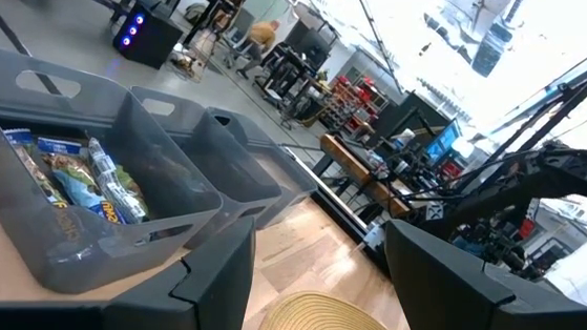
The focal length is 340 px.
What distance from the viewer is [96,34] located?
125.08 inches

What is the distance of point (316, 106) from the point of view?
450.3cm

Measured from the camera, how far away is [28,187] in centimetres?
23.6

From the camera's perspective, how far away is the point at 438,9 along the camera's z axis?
416.9 centimetres

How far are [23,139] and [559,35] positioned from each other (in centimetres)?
459.4

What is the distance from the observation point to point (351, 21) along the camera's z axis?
452.9 cm

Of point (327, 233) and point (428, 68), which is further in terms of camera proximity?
point (428, 68)

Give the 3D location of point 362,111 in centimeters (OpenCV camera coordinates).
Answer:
(89.2, -68.0, 439.1)

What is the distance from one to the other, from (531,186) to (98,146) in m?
0.627

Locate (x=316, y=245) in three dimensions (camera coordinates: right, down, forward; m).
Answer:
(0.041, 0.143, 0.601)

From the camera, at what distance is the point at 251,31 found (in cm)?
439.4

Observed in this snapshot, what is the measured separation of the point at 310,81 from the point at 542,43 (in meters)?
2.600

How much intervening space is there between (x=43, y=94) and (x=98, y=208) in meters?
0.130

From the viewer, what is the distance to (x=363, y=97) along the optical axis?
172.49 inches

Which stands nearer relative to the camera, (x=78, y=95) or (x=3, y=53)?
(x=3, y=53)

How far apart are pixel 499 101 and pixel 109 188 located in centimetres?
490.3

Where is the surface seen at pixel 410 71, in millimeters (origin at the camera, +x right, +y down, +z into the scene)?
(1544, -1229, 4516)

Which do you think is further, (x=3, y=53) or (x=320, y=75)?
(x=320, y=75)

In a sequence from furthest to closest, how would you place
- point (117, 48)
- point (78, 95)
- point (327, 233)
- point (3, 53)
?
point (117, 48) > point (327, 233) > point (78, 95) > point (3, 53)

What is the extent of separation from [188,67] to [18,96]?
11.886ft

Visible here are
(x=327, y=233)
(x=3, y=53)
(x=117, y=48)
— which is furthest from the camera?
(x=117, y=48)

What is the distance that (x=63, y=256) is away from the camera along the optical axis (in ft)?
0.746

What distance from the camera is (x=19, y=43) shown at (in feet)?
7.292
